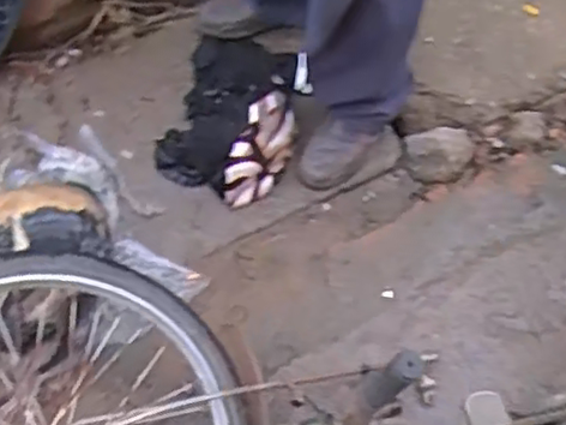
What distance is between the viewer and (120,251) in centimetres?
130.0

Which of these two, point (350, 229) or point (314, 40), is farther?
point (350, 229)

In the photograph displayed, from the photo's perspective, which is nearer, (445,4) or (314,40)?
(314,40)

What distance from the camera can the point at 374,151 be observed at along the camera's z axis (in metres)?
1.432

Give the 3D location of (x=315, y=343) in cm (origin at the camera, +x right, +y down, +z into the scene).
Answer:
(5.4, 21.5, 130.6)

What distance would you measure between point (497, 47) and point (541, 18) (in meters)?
0.112

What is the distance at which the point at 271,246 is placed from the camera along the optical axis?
1369 mm

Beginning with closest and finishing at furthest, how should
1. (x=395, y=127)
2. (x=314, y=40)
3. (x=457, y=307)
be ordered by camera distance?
(x=314, y=40) → (x=457, y=307) → (x=395, y=127)

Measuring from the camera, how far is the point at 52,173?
1365 millimetres

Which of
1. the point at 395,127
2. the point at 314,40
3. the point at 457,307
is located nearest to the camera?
the point at 314,40

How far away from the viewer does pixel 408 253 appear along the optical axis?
1366 millimetres

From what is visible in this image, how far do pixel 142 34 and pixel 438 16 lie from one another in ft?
1.863

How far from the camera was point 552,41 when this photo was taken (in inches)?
59.97

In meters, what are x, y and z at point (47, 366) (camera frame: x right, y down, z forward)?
(-0.355, 0.233, 1.185)

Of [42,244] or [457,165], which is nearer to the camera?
[42,244]

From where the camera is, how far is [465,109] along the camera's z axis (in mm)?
1476

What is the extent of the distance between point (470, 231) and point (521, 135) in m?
0.218

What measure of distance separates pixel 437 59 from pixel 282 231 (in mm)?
446

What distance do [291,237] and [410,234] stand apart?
0.671 ft

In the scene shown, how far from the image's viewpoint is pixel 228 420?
111.8 centimetres

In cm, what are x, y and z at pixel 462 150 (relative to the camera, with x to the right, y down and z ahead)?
(31.3, -10.8, 140.0)

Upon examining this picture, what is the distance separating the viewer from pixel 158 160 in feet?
4.603

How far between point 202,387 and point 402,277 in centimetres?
42.0
